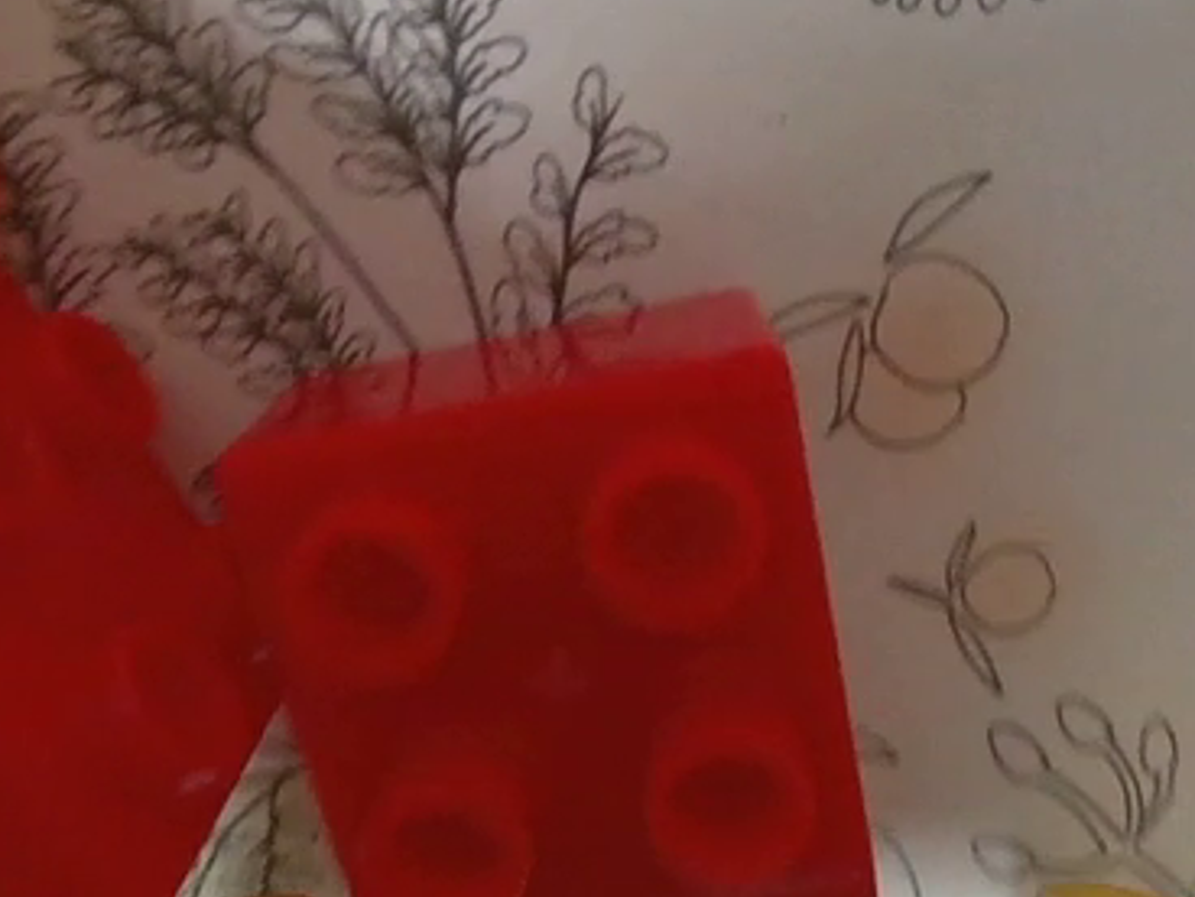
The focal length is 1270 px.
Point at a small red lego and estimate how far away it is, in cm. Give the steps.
Location: (530, 557)
Edge pixels: (291, 699), (827, 599)
Span in pixels = sqrt((827 - 291)**2 + (699 - 599)**2) = 545 px
Real span ~ 3.0 cm
Distance from the camera = focal length * real span / span in pixels = 1270 * 3.0 / 545 = 7.0 cm
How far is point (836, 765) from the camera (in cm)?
7.3
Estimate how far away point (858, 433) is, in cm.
8.8
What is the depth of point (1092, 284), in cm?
8.5
